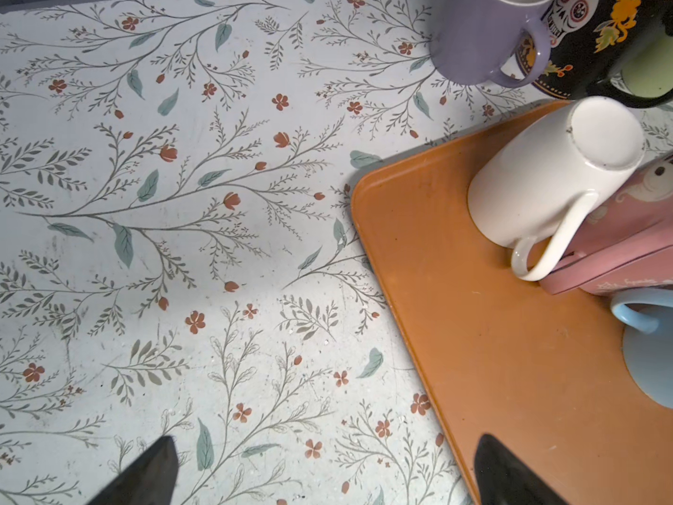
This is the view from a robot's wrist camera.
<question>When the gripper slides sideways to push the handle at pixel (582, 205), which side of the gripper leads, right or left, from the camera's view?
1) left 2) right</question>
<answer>2</answer>
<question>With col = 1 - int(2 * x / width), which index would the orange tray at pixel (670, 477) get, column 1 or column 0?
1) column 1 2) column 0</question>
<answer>2</answer>
